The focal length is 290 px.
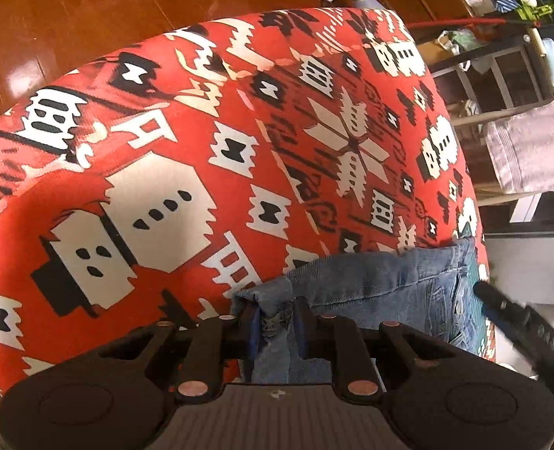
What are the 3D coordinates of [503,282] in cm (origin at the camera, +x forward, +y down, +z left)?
(132.3, 33.6, -138.7)

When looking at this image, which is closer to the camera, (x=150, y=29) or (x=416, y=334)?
(x=416, y=334)

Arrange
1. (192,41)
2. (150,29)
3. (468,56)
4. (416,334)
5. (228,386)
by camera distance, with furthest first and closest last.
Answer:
(468,56) → (150,29) → (192,41) → (416,334) → (228,386)

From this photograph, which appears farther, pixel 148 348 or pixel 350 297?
pixel 350 297

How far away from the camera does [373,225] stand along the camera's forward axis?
0.754ft

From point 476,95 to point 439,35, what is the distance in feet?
1.38

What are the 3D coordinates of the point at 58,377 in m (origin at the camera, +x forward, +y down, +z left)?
(0.048, 0.037, 0.054)

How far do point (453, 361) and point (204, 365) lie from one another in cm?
6.6

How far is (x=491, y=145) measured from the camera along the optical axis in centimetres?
76.9

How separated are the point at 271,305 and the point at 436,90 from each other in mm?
374

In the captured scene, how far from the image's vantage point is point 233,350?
0.282 ft

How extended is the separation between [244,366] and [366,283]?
0.11 metres

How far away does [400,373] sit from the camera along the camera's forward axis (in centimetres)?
6.5

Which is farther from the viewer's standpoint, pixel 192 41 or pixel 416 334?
pixel 192 41

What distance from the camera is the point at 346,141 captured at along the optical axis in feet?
0.71

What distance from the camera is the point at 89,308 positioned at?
116mm

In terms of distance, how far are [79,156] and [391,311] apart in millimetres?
246

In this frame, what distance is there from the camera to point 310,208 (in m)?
0.19

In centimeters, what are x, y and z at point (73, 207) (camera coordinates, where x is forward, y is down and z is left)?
(11.5, -0.9, 9.9)

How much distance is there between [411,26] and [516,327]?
1454 mm

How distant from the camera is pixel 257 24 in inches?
6.91

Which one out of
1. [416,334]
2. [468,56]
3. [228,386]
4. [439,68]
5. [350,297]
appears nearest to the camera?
[228,386]

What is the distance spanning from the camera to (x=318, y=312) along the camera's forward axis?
18.3 cm
